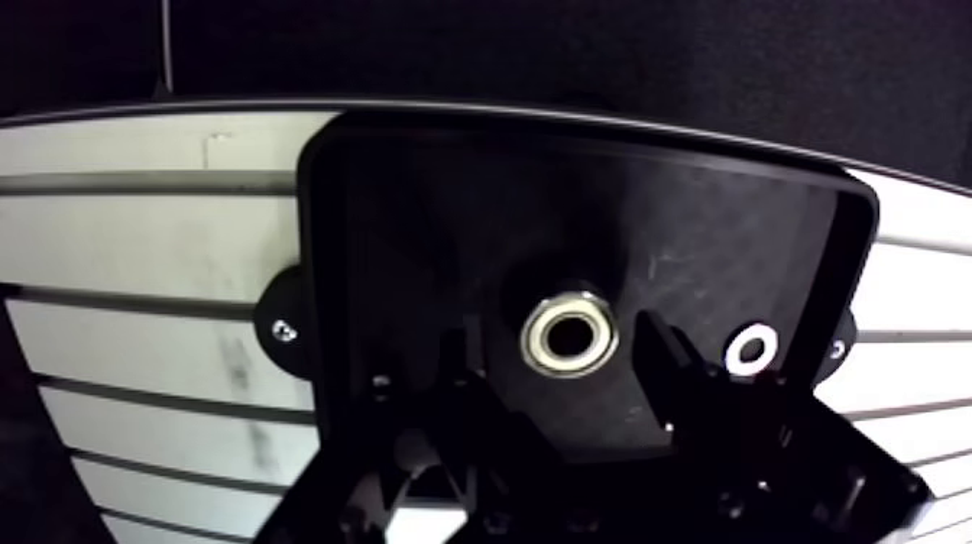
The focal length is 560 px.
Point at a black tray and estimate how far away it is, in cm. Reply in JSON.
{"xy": [713, 229], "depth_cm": 17.8}
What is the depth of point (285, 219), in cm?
17.9
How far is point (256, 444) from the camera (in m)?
0.227
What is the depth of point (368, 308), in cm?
18.8
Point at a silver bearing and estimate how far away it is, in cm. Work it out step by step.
Pixel: (569, 332)
Edges: (521, 354), (612, 319)
Span in the image = √((612 − 521)² + (354 − 319)²) = 97 px
Actual span ≈ 3.2 cm
Distance = focal length × actual span / span in the image = 560 × 3.2 / 97 = 18.5 cm
